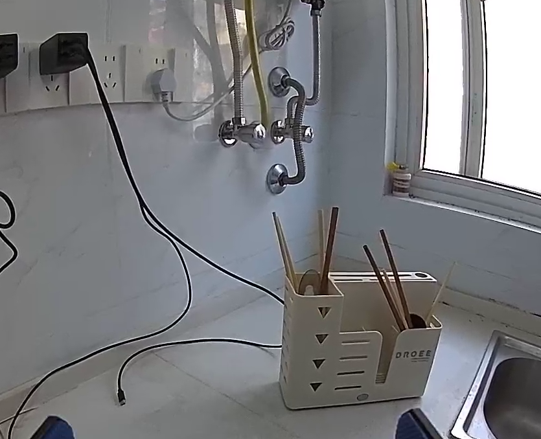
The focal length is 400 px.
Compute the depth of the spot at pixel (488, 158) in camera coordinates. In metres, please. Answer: roughly 0.88 m
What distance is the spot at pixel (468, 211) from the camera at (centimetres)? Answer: roughly 83 cm
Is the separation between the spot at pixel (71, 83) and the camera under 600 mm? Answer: yes
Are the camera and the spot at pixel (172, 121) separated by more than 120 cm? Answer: no
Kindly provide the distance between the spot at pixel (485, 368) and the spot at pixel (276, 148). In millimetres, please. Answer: roughly 583 mm
